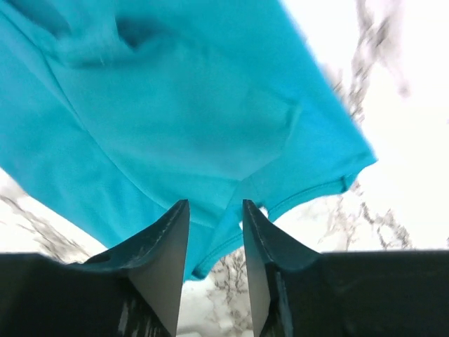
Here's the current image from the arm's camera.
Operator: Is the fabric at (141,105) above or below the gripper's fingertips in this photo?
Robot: above
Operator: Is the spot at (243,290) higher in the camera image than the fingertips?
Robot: no
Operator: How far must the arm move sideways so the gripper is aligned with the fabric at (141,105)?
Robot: left by 5.1 cm
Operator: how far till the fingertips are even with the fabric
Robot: 7.4 cm
